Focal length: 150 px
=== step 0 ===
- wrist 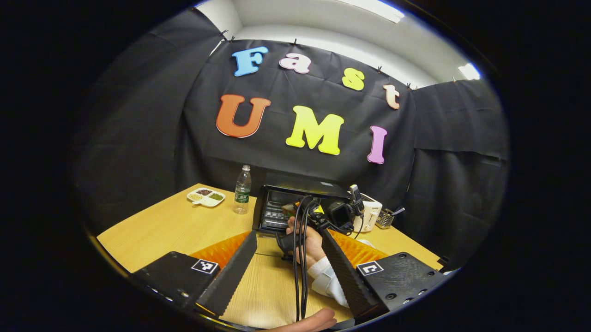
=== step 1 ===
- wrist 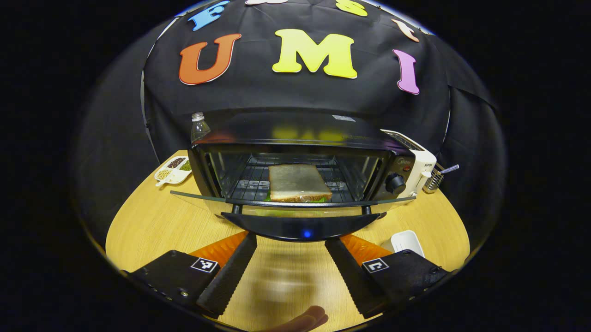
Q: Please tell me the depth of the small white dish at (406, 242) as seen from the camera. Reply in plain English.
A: Somewhere near 0.187 m.
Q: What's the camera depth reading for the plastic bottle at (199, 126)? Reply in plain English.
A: Around 0.277 m.
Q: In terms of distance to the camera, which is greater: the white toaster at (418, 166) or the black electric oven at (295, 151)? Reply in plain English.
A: I'd go with the white toaster.
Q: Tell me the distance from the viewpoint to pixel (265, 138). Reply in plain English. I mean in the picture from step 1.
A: It's 0.170 m away.
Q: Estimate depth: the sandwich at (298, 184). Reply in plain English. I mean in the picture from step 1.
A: 0.256 m or so.
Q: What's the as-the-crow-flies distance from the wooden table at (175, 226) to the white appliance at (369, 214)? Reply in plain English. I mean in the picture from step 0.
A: Just about 0.688 m.
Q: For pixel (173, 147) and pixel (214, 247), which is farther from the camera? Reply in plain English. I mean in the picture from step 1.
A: That would be pixel (173, 147).
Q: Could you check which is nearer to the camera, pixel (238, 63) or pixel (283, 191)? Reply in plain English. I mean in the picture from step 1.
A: Pixel (283, 191) is closer to the camera.
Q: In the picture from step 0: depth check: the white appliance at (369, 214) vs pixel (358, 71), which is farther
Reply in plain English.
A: Pixel (358, 71) is the farther one.
